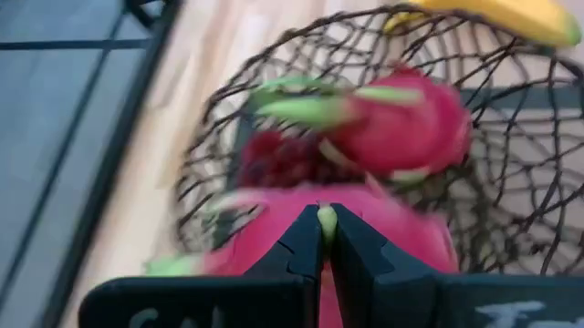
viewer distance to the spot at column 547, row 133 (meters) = 0.282
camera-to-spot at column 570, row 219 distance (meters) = 0.248
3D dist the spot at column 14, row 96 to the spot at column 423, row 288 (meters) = 2.844
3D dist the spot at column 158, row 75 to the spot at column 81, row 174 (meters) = 1.525
